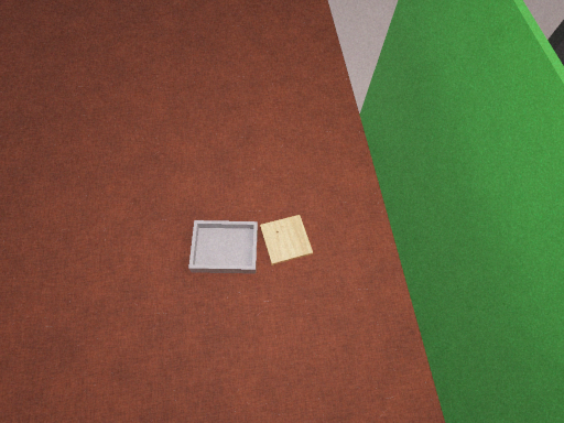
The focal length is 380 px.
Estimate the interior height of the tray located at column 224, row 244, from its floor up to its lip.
21 mm.
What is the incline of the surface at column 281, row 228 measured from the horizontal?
0 deg.
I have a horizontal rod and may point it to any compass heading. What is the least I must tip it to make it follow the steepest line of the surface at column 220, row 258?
0 deg.
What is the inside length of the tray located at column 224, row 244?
110 mm.
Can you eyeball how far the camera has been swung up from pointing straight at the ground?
26 deg.
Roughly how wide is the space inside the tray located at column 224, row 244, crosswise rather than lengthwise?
84 mm.
